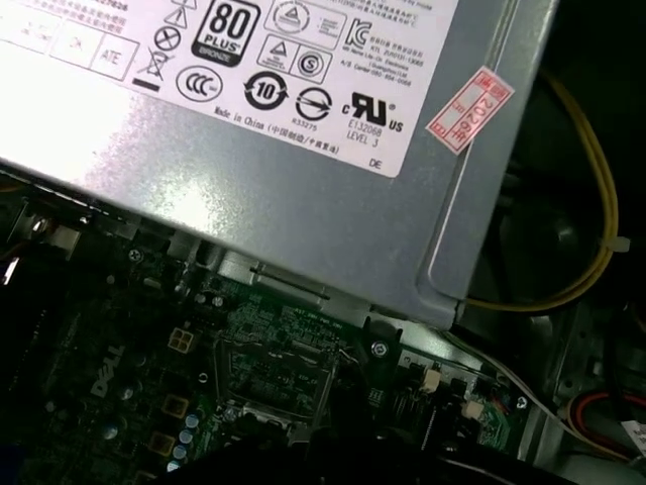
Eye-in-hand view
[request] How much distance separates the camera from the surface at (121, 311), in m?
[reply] 0.203 metres
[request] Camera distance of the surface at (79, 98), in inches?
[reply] 2.6 inches
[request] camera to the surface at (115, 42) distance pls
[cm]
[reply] 6.8 centimetres
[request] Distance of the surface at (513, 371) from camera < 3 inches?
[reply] Nope
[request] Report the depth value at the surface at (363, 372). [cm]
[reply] 20.0 centimetres
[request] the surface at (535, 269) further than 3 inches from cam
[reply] Yep
